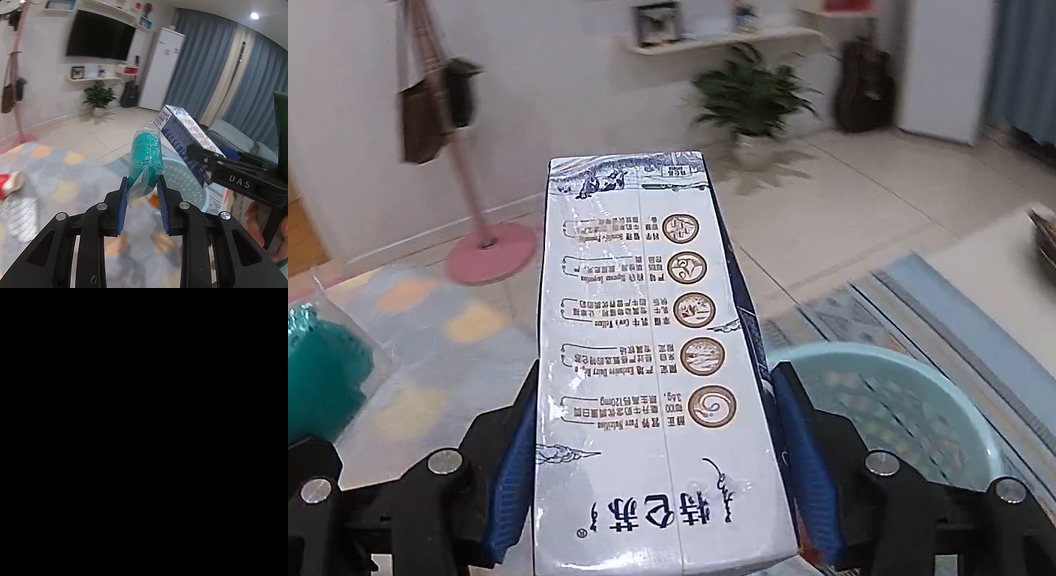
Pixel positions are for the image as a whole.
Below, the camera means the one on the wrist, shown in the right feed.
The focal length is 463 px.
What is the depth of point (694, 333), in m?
0.111
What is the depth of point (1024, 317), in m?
0.683
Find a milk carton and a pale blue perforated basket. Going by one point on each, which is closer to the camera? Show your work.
Milk carton: pixel (650, 368), depth ≈ 10.5 cm
Pale blue perforated basket: pixel (916, 397), depth ≈ 36.4 cm
Depths: 10.5 < 36.4
Answer: milk carton
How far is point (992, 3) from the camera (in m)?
1.543
